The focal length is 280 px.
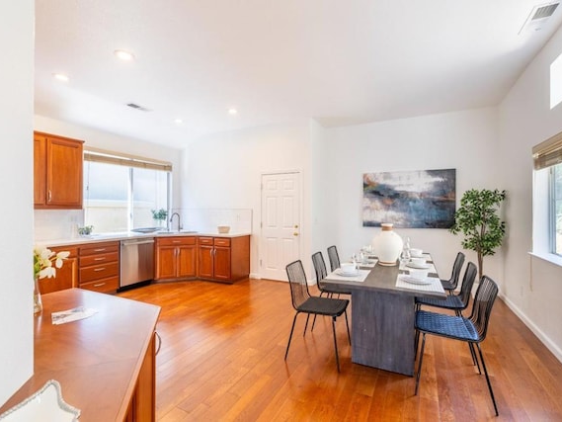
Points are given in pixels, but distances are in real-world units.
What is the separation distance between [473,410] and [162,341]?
2.66m

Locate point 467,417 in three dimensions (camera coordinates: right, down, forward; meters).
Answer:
(1.19, 1.31, 1.75)

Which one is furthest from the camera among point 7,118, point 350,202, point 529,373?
point 350,202

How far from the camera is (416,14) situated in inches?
90.2

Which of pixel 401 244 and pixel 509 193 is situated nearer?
pixel 401 244

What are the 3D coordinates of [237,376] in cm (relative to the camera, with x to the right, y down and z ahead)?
(-34, 131, 223)

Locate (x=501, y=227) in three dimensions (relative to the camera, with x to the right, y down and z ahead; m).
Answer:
(3.15, 0.24, 3.92)

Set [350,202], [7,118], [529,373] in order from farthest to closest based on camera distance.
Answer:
1. [350,202]
2. [529,373]
3. [7,118]

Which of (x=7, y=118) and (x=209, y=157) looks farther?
(x=209, y=157)

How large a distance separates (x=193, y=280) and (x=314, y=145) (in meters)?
3.34

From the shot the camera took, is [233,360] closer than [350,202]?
Yes

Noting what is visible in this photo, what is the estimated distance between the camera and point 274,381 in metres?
2.15

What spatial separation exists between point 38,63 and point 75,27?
3.24 feet

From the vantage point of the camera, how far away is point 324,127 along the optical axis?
5.44 m

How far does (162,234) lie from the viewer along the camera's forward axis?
5198 millimetres

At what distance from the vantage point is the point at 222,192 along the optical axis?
5.80 metres

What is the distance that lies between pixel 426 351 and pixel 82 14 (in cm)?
419

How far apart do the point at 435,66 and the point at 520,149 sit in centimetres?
156

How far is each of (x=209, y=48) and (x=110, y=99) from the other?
206 cm

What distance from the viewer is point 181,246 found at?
5.23m

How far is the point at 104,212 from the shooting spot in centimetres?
521

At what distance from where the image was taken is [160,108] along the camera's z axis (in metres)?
4.37

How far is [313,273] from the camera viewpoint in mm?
5005
